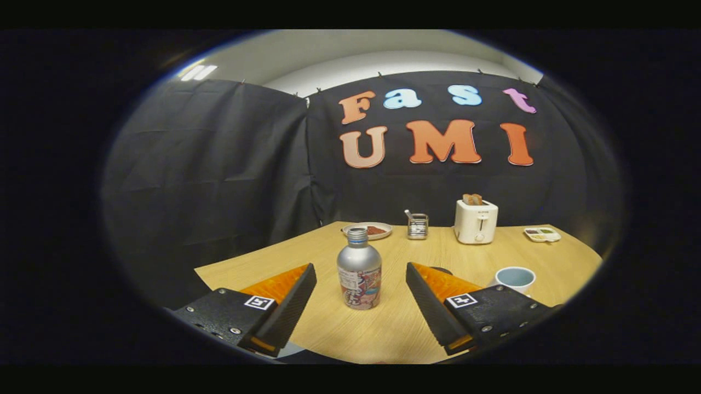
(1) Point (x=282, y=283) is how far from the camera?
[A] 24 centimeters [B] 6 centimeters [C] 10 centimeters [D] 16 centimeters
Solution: C
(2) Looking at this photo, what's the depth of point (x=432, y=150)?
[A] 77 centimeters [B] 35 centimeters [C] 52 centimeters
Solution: A
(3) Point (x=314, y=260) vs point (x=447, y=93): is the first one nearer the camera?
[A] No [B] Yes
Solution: B
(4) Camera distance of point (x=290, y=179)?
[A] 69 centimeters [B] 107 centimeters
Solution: B
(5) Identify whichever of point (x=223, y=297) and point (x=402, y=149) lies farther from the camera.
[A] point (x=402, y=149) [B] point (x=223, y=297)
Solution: A
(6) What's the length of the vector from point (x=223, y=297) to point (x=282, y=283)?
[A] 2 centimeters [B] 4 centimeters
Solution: B
